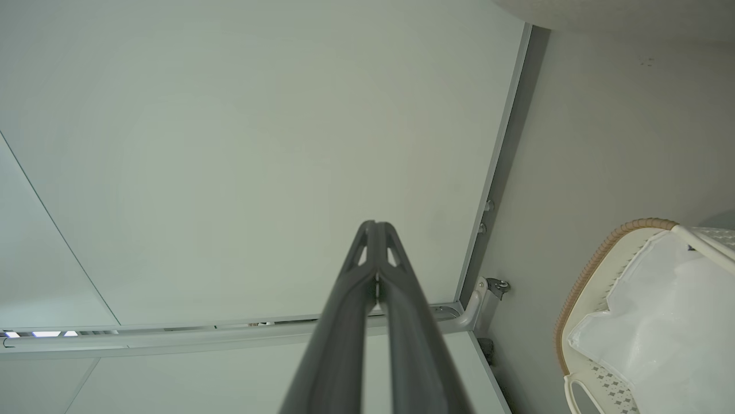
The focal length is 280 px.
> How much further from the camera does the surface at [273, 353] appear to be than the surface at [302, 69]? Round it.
Approx. 19 centimeters
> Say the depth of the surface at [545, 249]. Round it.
Approx. 67 centimeters
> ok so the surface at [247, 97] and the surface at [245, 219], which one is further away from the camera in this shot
The surface at [245, 219]
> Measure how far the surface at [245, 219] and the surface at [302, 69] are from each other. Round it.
Approx. 41 centimeters
